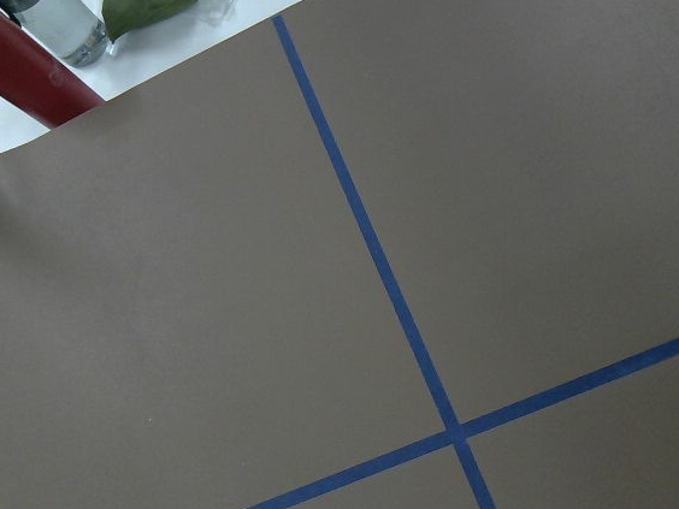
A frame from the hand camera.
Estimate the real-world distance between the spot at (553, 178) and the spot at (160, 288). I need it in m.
Approx. 0.324 m.

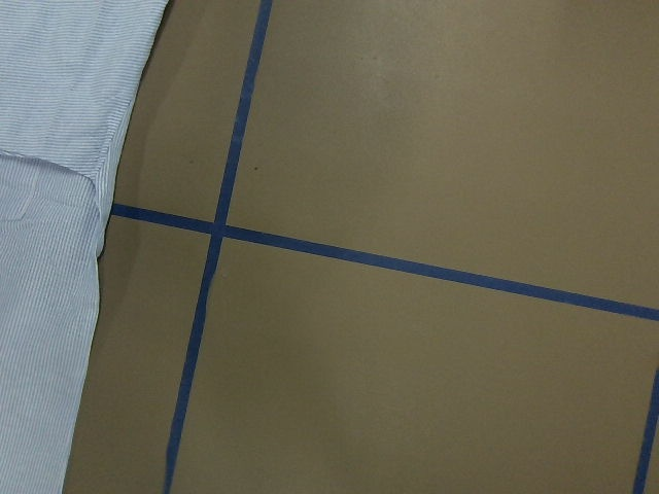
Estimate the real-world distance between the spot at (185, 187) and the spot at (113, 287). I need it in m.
Approx. 0.103 m.

